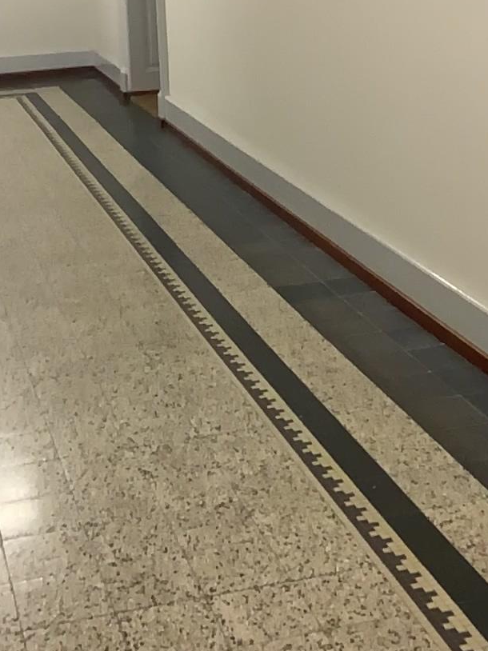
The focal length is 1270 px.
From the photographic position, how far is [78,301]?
4.77m

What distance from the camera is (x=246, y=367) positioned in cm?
409

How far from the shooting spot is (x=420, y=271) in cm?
445

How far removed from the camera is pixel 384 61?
454cm

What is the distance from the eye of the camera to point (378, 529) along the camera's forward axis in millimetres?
3082

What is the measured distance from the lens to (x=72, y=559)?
3.01 meters

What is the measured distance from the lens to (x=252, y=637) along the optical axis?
269 centimetres

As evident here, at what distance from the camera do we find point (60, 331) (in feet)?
14.7
